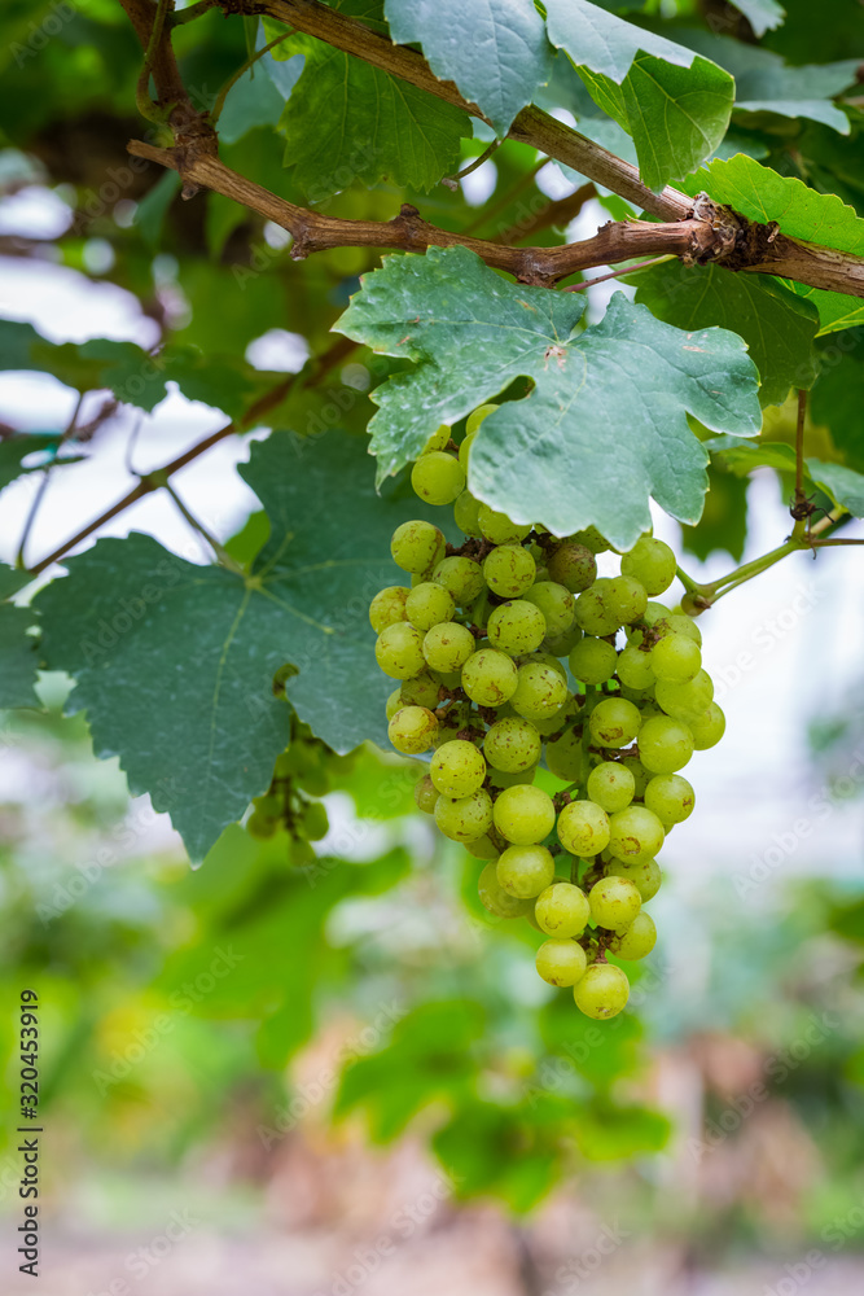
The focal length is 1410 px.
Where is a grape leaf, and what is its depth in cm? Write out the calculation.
Location: (231, 638)
Opposite edges: (114, 754), (375, 494)
Span in pixels = sqrt((375 - 114)**2 + (754 - 494)**2) = 368 px
Actual span ~ 12.9 cm
Distance = focal length * actual span / span in pixels = 1410 * 12.9 / 368 = 49.4 cm
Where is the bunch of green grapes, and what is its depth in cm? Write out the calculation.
Location: (535, 712)
Opposite edges: (468, 421), (623, 1002)
Span in pixels = sqrt((623 - 468)**2 + (1002 - 421)**2) = 601 px
Actual span ~ 15.6 cm
Distance = focal length * actual span / span in pixels = 1410 * 15.6 / 601 = 36.6 cm
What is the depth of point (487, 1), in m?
0.368
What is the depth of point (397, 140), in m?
0.439
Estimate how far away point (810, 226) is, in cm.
38.4
